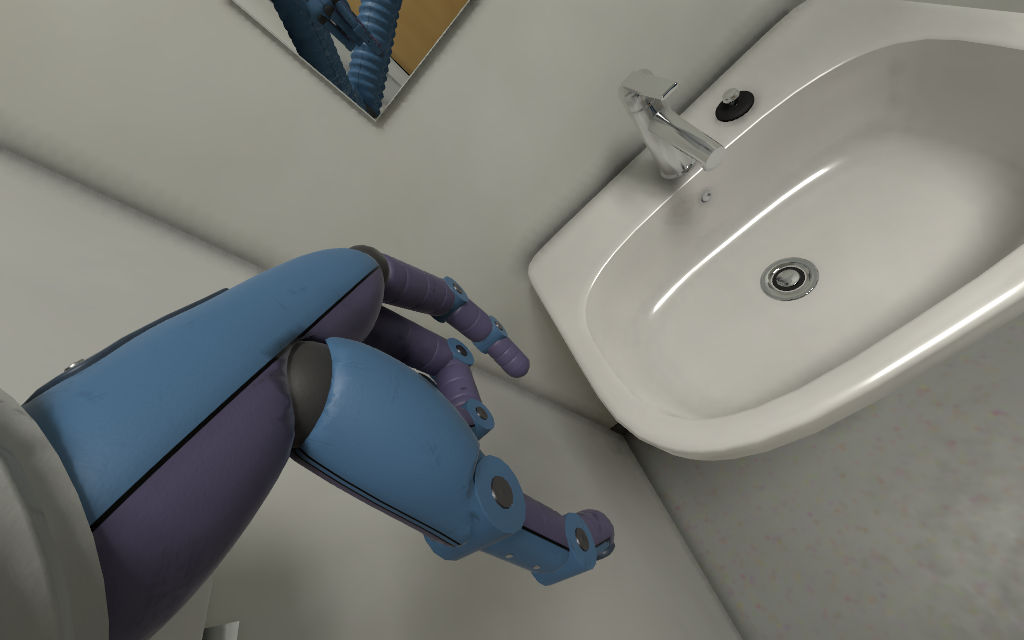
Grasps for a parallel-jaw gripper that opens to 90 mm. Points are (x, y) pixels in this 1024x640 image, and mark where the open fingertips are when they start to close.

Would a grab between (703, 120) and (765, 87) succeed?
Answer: Yes

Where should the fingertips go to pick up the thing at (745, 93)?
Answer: [[710, 118], [758, 92]]

